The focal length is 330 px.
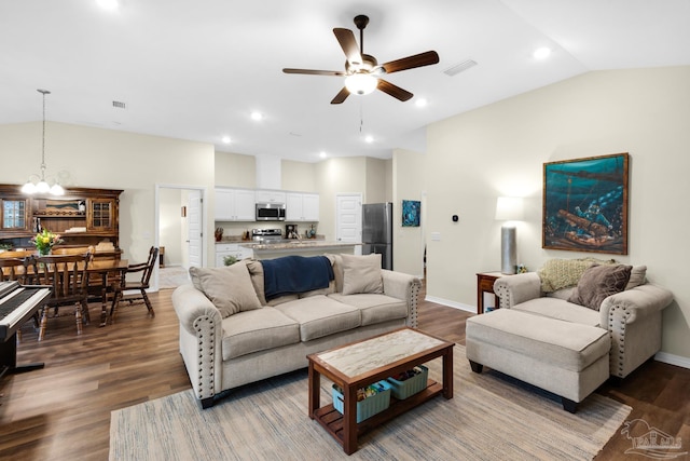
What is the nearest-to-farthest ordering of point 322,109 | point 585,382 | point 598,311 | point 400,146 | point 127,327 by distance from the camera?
point 585,382 < point 598,311 < point 127,327 < point 322,109 < point 400,146

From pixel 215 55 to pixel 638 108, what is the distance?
4.13 m

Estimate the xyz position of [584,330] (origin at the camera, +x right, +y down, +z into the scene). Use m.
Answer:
(1.74, 0.73, 2.35)

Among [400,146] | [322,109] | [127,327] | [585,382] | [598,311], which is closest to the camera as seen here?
[585,382]

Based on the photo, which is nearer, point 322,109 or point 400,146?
point 322,109

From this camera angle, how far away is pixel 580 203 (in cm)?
349

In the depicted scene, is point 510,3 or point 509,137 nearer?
point 510,3

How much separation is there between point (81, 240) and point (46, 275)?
2209 millimetres

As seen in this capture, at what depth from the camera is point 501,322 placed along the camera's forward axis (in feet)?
8.49

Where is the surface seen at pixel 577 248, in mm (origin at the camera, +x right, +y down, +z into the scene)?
(2527, 199, 3537)

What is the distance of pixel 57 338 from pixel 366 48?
14.6 feet

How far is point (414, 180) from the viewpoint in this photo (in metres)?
7.23

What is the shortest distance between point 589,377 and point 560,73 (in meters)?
3.04

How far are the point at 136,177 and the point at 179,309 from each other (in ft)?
14.5

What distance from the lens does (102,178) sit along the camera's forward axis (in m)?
5.52

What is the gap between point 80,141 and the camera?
5.35 metres

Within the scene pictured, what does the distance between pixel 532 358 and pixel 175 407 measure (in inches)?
100

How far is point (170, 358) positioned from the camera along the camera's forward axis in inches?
121

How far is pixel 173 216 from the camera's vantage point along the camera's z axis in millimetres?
9602

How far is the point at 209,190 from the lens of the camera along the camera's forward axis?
6.53 m

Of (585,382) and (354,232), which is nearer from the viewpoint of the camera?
(585,382)

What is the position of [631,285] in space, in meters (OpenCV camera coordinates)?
(2.61, 0.50, 2.96)

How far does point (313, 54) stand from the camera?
10.3ft
